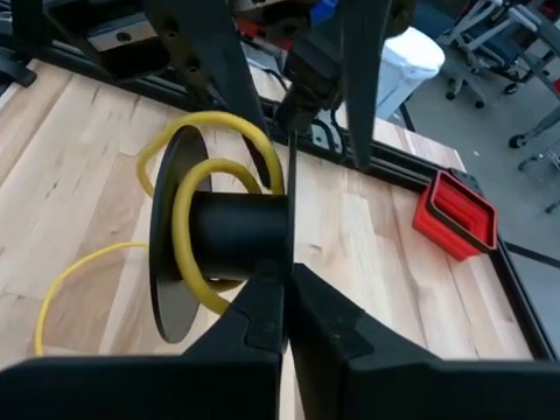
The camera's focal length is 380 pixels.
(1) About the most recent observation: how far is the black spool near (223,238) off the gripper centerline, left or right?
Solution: 1.8 cm to the left
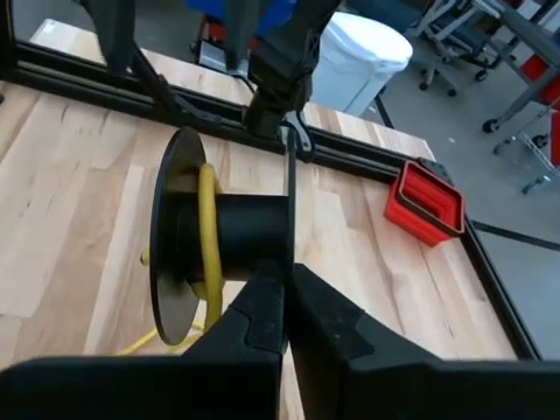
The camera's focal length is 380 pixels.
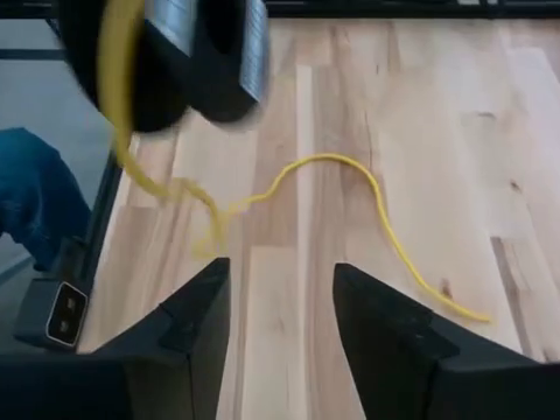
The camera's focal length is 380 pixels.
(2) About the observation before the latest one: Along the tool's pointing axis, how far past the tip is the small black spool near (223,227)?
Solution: About 1.1 cm
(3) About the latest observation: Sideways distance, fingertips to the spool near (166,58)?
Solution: 3.1 cm to the left
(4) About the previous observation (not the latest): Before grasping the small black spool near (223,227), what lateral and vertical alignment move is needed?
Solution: 1.8 cm to the left, 1.1 cm up
